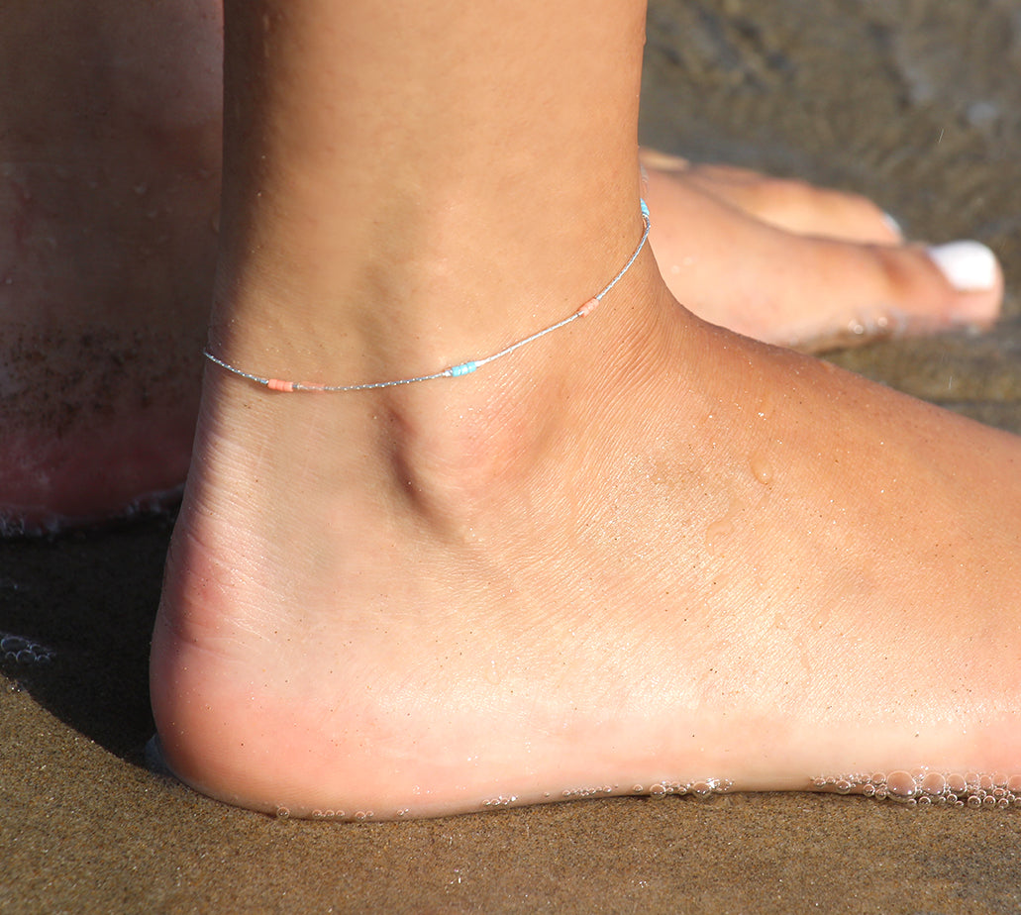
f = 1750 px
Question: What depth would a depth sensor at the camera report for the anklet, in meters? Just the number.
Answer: 0.297

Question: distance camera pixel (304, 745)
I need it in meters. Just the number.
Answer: 0.308

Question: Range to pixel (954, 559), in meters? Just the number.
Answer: 0.330

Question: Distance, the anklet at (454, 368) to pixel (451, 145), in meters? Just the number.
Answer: 0.039

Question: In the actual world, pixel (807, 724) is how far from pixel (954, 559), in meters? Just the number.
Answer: 0.043

